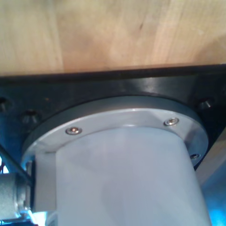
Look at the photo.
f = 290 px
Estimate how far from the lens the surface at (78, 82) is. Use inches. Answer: About 5.1 in.
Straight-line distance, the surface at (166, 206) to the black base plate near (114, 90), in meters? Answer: About 0.059 m.
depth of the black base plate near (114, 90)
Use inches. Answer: It's 5.4 in away.
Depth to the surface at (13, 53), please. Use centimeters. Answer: Estimated at 11.9 cm.
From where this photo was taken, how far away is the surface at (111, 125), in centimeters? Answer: Looks like 14.5 cm.
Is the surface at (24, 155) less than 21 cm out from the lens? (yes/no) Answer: Yes.
